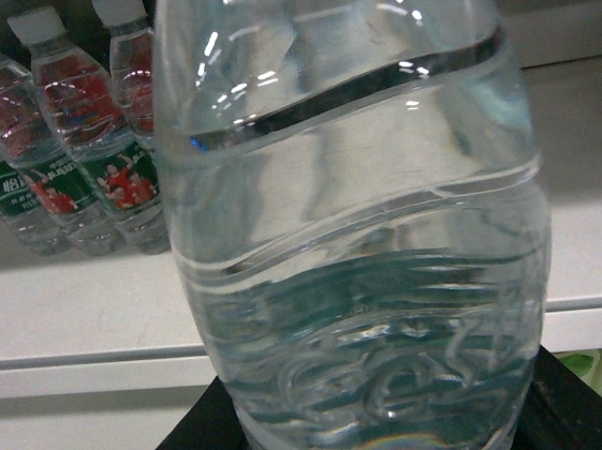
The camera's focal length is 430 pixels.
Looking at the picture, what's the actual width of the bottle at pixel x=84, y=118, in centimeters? 5.6
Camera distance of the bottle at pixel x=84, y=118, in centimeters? 33.2
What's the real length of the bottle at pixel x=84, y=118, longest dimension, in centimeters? 22.0
